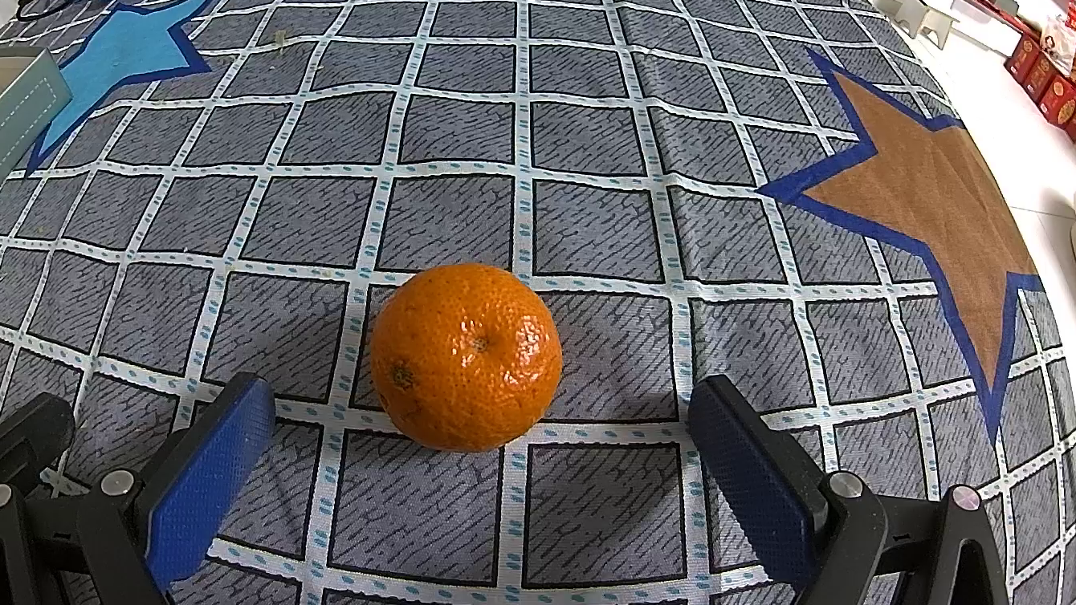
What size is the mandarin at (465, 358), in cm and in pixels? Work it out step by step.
Real size ~ 3.8 cm
Edge pixels: (369, 368), (562, 348)
Size in pixels = sqrt((562 - 369)**2 + (368 - 348)**2) = 194 px
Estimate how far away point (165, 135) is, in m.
0.171
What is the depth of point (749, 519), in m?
0.070
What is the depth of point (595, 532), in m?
0.092
